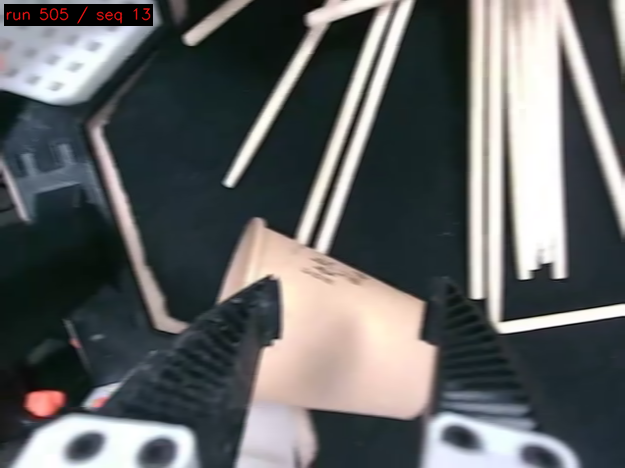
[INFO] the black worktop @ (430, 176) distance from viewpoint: 21 centimetres
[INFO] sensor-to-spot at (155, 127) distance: 20 centimetres
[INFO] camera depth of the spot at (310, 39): 19 centimetres
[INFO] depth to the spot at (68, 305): 18 centimetres
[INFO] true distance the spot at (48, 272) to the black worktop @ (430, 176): 17 centimetres
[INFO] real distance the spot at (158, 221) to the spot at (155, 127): 4 centimetres
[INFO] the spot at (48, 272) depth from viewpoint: 18 centimetres
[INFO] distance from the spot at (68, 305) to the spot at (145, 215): 5 centimetres
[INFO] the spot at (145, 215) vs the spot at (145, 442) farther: the spot at (145, 215)
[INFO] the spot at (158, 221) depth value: 21 centimetres
